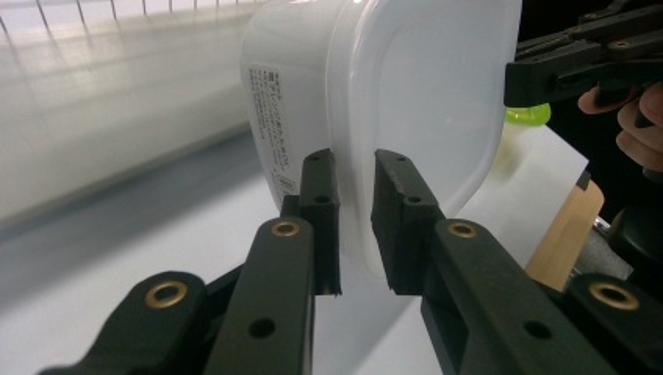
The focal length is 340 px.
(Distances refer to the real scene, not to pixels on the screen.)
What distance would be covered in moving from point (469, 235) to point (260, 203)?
197 millimetres

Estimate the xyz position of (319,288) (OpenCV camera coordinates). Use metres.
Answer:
(-0.003, 0.024, 0.083)

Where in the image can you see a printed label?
[269,117]

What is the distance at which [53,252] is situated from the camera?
0.191 m

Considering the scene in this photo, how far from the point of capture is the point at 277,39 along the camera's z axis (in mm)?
131

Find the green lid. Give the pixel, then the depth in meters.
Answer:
(527, 116), 0.340 meters

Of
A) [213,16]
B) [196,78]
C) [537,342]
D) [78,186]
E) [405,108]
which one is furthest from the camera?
[213,16]

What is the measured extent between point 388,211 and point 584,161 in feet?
1.606

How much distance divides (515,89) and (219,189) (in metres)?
0.199

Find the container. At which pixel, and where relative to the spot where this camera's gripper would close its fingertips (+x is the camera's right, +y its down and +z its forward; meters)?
(376, 117), offset (0.006, -0.026, 0.007)

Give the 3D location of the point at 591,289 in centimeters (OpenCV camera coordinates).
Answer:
(4.7, 1.8, 6.1)

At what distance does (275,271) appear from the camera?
0.062 meters

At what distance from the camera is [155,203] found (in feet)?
0.745

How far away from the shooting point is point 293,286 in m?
0.058

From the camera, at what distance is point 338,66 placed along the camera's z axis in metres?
0.104

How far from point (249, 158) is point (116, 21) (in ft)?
0.561

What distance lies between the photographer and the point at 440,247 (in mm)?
73

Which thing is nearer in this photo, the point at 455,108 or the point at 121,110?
the point at 455,108

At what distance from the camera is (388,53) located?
123mm
